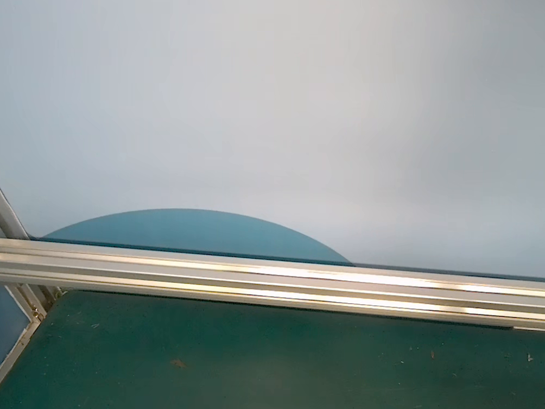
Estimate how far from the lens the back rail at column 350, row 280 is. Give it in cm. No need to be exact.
34 cm
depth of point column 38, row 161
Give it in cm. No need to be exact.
37 cm
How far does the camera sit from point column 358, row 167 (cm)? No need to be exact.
32 cm
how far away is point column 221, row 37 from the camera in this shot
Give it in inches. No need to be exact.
11 in
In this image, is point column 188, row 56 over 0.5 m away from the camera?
No
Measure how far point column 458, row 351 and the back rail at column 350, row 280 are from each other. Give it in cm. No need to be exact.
15 cm
